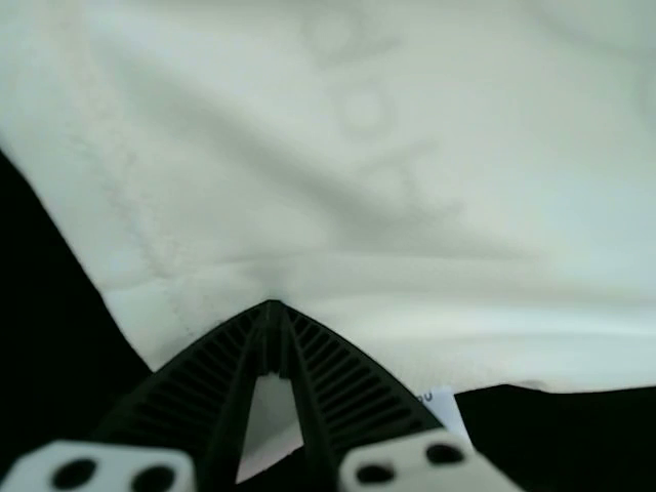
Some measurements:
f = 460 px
(1) Tell me the distance from the viewpoint to the white shirt at pixel (370,154). Answer in centimeters. A rough figure will do. Digits only.
Solution: 15
(2) How far does point (324,439) lie from the point of view of this shot (centimeters)? A rough figure will do. Digits only.
Solution: 9
(3) Need the camera-distance difference: the small tag at pixel (440,397) minus point (398,460). Answer in centimeters. A rough figure will do. Digits only.
Solution: 8
(4) For point (94,45) and point (591,330), whose distance to the camera is larger?
Solution: point (591,330)
(5) Estimate the distance from the camera to point (519,249). Answer in centimeters. A rough figure will do. Digits only.
Solution: 16
(6) camera to point (248,221) distance pls
Answer in centimeters. A rough figure will do. Digits only.
Solution: 14
(7) depth from camera for point (160,213)
Answer in centimeters. A rough figure will do. Digits only.
Solution: 14
